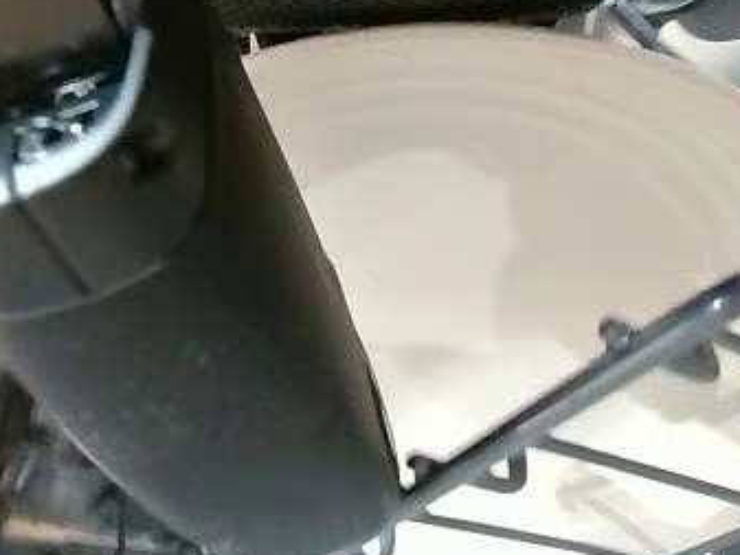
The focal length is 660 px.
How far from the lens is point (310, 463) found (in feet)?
0.256

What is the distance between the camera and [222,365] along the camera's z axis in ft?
0.205

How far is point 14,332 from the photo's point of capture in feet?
0.193

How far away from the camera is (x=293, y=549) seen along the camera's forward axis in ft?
0.302

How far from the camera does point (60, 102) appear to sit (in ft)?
0.166

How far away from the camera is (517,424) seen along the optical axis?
0.383ft

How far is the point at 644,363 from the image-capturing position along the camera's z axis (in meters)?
0.122

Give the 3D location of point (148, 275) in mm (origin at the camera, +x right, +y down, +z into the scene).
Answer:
(-18, 0, 53)

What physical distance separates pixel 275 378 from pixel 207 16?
0.115ft

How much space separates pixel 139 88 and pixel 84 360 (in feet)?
0.084

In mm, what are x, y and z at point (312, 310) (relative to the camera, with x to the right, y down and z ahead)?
(-6, 4, 72)

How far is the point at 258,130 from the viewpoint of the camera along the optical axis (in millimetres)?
62

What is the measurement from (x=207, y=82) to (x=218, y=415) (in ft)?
0.107

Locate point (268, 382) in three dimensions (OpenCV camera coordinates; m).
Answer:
(-0.010, 0.011, 0.068)

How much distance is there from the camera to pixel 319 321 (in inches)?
2.91
